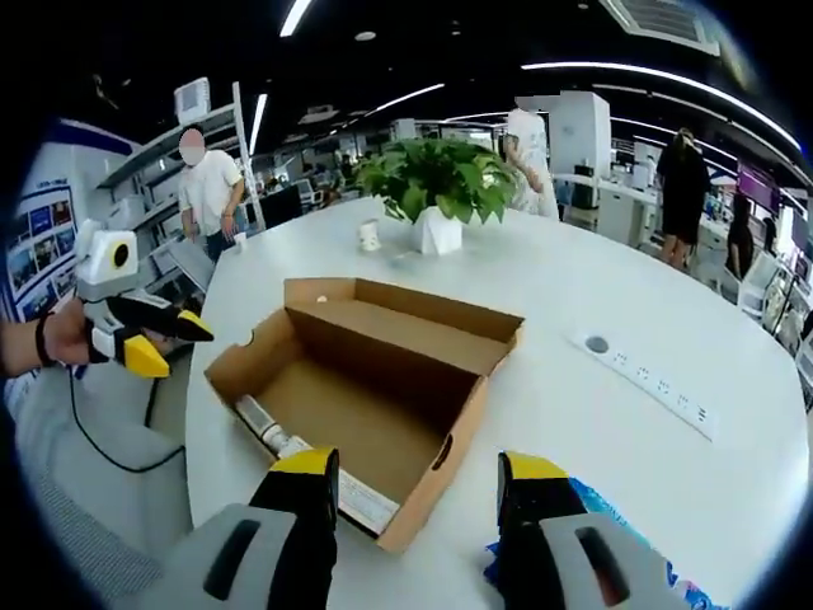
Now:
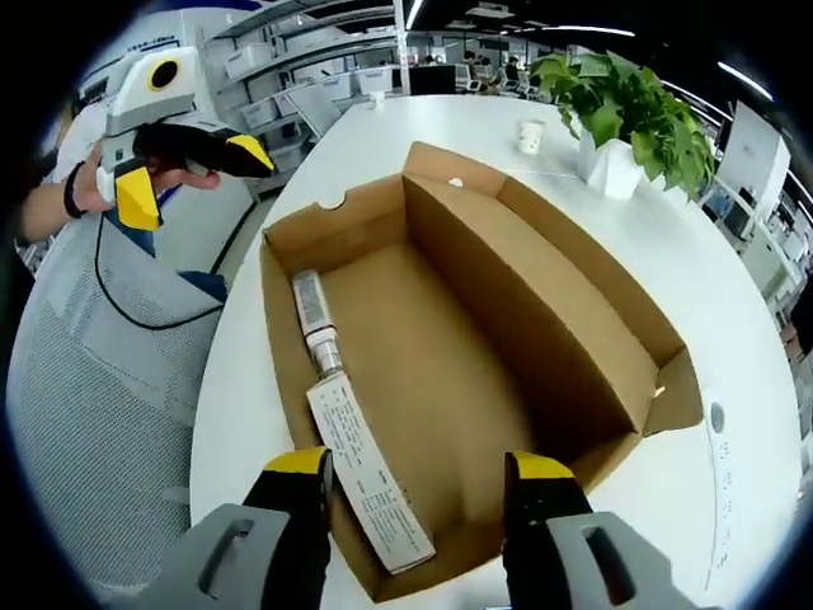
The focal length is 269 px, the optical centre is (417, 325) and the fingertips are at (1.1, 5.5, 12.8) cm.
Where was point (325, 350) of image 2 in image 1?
[278, 439]
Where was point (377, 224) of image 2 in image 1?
[282, 347]
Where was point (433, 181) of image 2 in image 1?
[307, 304]
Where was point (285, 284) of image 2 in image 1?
[231, 409]
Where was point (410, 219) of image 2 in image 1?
[302, 337]
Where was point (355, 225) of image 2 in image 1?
[267, 352]
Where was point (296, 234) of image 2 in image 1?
[227, 370]
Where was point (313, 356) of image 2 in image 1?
[271, 447]
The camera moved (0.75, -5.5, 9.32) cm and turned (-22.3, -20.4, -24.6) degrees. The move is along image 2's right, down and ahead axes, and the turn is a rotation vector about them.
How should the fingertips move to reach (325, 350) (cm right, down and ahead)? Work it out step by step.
Same point in image 1: (278, 439)
Lens distortion: too large to triangulate
Estimated depth ≈ 20.8 cm
Right of the camera ≈ -7.4 cm
Down from the camera ≈ 2.0 cm
Offset = (right, down, depth) − fingertips = (-7.4, 2.0, 20.8) − (1.1, 5.5, 12.8) = (-8.5, -3.5, 8.0) cm
Would the fingertips close on that exact spot? no
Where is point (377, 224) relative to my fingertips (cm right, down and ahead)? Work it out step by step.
Same point in image 1: (282, 347)
Lens distortion: too large to triangulate
Estimated depth ≈ 27.2 cm
Right of the camera ≈ -4.2 cm
Down from the camera ≈ -10.9 cm
Offset = (right, down, depth) − fingertips = (-4.2, -10.9, 27.2) − (1.1, 5.5, 12.8) = (-5.3, -16.4, 14.4) cm
Would the fingertips close on that exact spot? no
